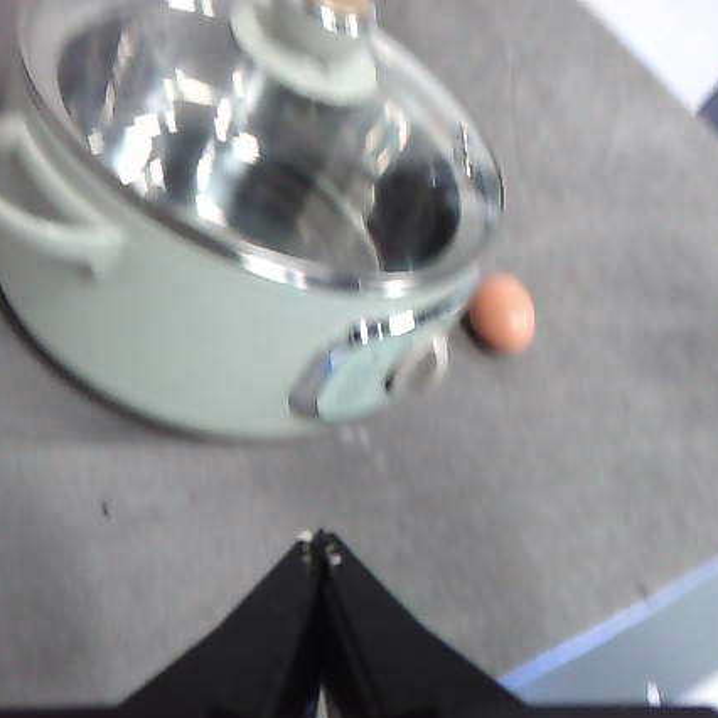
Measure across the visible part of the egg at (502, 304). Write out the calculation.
Actual span ≈ 5.9 cm
Edges: (502, 273), (502, 353)
Span in the image = 353 - 273 = 80 px
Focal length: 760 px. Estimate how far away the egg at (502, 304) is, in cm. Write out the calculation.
Depth = focal length · actual span / span in the image = 760 · 5.9 / 80 = 56.0 cm
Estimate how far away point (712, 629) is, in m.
0.477
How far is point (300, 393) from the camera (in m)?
0.351
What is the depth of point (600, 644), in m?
0.433
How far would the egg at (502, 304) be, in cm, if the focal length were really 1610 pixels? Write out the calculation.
Depth = focal length · actual span / span in the image = 1610 · 5.9 / 80 = 118.7 cm
